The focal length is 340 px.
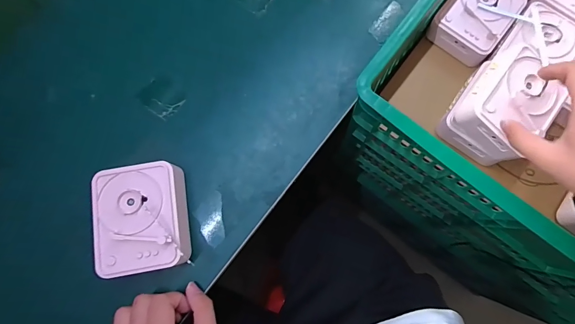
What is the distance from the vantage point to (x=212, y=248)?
0.44 meters

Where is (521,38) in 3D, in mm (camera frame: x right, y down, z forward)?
(341, -181, 462)

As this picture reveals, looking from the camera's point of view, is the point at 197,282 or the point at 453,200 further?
the point at 453,200

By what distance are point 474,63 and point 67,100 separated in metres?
0.69

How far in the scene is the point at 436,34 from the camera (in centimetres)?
49.3

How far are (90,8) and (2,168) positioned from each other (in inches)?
11.92

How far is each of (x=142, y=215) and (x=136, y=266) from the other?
57 millimetres

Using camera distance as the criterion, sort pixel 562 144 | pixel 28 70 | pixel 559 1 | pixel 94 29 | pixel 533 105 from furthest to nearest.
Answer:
pixel 94 29, pixel 28 70, pixel 559 1, pixel 533 105, pixel 562 144

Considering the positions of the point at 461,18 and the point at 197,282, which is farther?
the point at 461,18

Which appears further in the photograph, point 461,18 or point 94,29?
point 94,29

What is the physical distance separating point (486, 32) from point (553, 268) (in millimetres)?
366

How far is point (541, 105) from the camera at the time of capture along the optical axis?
39.3 cm

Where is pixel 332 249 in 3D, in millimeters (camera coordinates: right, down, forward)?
(79, 150, 574)

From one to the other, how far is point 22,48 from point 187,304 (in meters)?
0.47

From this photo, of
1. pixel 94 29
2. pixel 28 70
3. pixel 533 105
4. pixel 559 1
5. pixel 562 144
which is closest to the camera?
pixel 562 144

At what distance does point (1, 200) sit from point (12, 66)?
8.63 inches

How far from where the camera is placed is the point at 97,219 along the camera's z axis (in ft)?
1.32

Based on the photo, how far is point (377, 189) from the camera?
76.7cm

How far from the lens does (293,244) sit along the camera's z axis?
0.63 meters

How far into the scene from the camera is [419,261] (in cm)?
112.0

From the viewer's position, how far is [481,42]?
46.5 cm

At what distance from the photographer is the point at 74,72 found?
0.63m

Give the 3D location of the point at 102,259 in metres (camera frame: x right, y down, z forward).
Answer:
(-0.209, 0.110, 0.399)
